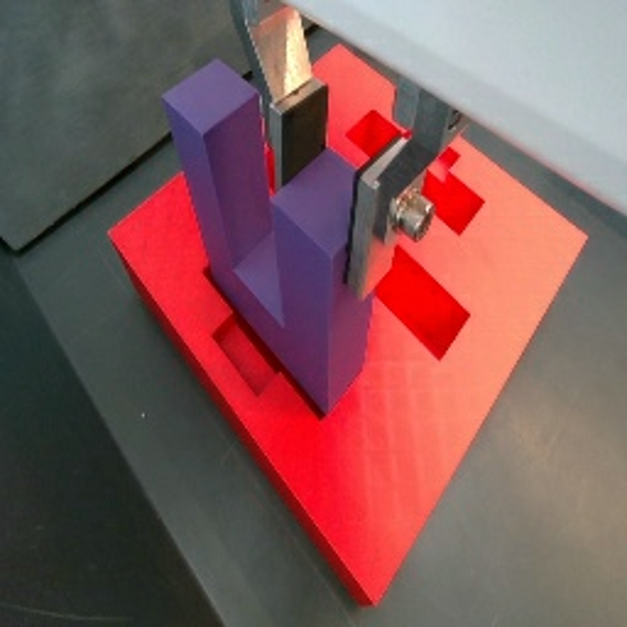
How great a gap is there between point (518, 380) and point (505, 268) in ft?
0.224

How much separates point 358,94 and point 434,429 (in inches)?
8.33

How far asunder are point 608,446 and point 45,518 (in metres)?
0.330

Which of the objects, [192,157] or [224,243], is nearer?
[192,157]

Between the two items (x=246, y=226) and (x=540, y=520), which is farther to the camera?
(x=540, y=520)

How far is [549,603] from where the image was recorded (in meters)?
0.220

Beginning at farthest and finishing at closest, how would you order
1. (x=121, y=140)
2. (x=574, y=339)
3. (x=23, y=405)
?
1. (x=121, y=140)
2. (x=574, y=339)
3. (x=23, y=405)

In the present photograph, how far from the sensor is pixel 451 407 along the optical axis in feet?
0.687

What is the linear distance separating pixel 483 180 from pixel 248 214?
178 millimetres

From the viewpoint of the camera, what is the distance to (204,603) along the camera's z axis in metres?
0.215

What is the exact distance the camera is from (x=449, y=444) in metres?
0.201

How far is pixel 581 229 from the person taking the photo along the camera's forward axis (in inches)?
12.96

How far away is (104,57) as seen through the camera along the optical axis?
1.066 feet

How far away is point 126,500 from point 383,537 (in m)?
0.146

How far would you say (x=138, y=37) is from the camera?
0.338 m

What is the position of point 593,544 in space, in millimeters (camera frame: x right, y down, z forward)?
(176, 105, 232)

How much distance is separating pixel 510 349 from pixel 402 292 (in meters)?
0.077

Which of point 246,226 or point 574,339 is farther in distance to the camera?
point 574,339

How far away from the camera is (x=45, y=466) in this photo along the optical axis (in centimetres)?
18.5

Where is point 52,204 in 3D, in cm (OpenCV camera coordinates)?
(-21.1, -7.0, 31.6)

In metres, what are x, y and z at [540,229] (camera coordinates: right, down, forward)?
(0.159, -0.045, 0.259)

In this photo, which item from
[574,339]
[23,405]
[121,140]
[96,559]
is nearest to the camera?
[96,559]

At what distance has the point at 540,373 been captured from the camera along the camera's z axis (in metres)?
0.276
